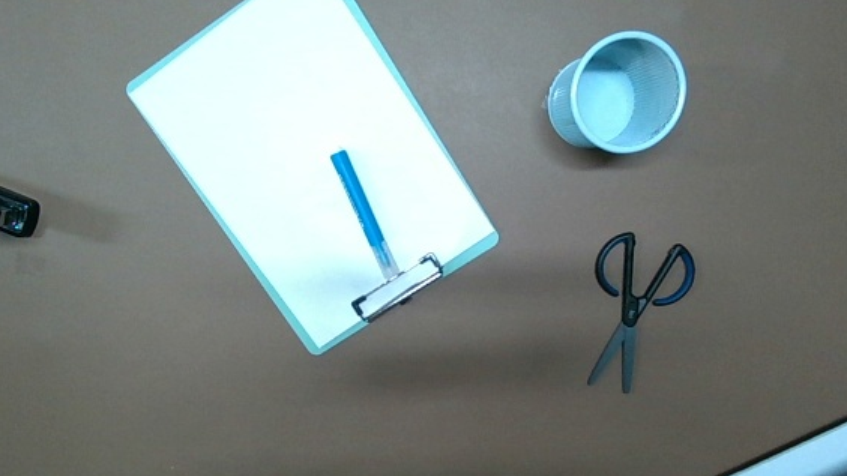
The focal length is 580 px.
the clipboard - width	22.2 cm
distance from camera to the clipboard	54.4 cm
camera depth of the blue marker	54.4 cm
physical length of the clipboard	31.2 cm
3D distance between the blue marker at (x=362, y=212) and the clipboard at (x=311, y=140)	8.3 cm
